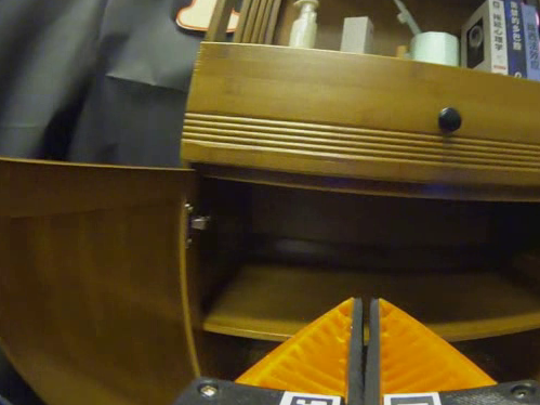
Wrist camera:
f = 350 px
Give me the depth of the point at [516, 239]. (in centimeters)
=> It's 51.8 centimeters away.
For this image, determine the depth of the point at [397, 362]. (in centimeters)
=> Close to 9.7 centimeters.
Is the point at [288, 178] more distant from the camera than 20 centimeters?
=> Yes
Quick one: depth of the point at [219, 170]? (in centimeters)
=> Looks like 34.1 centimeters.
